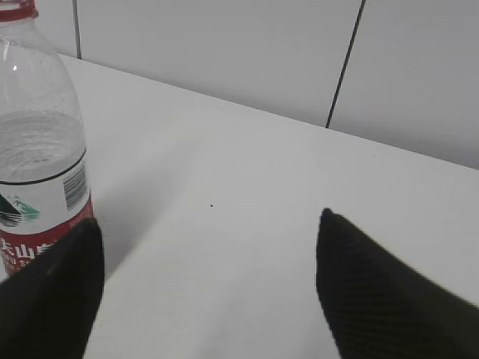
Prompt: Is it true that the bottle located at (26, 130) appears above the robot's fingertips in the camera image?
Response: Yes.

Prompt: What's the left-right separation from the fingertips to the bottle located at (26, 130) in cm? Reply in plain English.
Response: Just about 9.5cm to the left.

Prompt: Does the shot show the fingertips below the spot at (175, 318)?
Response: No.

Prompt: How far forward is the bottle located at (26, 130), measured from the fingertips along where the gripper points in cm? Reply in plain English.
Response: Around 10.6cm forward.

